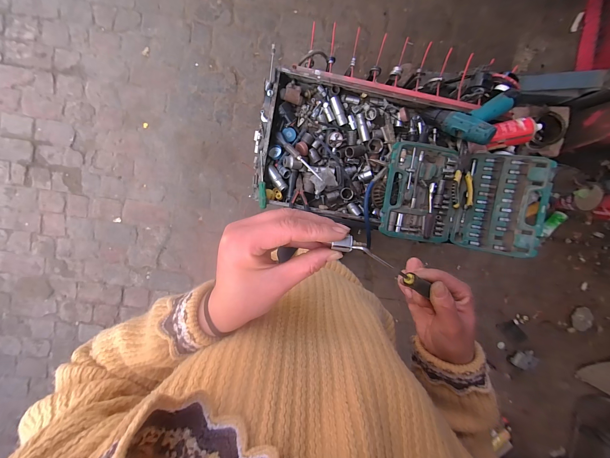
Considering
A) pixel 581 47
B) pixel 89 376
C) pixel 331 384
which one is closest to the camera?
pixel 331 384

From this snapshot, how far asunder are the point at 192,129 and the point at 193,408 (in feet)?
4.636

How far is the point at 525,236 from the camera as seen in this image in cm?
61.7

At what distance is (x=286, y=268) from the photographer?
0.686 feet

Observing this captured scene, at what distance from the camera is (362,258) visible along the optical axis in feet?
4.557

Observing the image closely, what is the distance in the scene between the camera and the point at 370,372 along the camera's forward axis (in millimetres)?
229

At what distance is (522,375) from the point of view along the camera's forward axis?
5.422 ft

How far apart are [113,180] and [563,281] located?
2.542m

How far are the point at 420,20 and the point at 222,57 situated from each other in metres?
0.978

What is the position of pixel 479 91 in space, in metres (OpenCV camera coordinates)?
(0.457, -0.359, 0.671)

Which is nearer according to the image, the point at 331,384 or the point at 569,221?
the point at 331,384

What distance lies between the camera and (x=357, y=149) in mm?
695

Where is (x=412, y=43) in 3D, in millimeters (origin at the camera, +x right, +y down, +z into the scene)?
(528, -913, 1266)

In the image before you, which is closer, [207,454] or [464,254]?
[207,454]

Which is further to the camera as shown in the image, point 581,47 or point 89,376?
point 581,47

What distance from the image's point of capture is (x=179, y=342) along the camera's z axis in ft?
0.767

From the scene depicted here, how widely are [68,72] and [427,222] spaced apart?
1.789 metres

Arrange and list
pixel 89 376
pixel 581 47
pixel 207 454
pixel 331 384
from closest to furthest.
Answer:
pixel 207 454
pixel 331 384
pixel 89 376
pixel 581 47

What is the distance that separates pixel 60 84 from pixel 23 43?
0.879 feet

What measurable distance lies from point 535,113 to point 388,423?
61.46 inches

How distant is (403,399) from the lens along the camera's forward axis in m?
0.220

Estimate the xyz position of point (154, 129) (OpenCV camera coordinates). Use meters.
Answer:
(-0.779, -0.517, 1.328)

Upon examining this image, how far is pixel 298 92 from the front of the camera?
664 millimetres
